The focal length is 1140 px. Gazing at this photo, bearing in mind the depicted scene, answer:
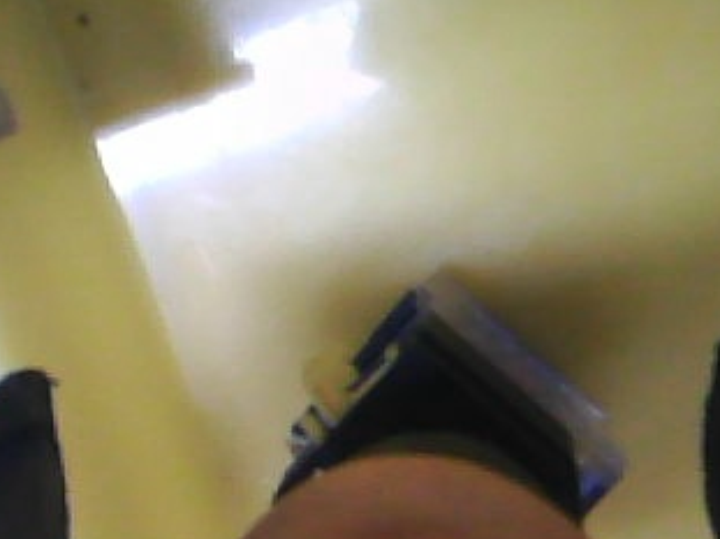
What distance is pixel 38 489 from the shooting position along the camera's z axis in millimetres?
108

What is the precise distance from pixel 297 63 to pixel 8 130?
59 mm

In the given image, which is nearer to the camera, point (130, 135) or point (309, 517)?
point (309, 517)

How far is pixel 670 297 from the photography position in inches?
6.65

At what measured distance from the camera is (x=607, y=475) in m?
0.171

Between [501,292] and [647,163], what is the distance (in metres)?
0.029

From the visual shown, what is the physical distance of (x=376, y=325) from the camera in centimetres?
17.5

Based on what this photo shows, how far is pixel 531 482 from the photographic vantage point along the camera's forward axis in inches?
4.36

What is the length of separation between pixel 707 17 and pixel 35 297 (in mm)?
102

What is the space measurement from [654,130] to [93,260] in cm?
8.4

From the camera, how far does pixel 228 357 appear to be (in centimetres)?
17.9

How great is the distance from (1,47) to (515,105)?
0.075 metres

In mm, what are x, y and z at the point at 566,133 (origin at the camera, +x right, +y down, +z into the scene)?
(30, -20, 166)

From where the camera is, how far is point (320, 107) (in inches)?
6.64

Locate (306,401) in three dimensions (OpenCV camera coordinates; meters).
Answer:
(-0.008, 0.020, 0.179)

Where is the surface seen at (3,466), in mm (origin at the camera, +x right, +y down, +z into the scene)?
(-30, 16, 100)

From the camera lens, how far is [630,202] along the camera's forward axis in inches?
6.56

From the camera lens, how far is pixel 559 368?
173 mm

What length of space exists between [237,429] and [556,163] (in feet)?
0.210

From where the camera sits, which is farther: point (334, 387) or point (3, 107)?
point (334, 387)
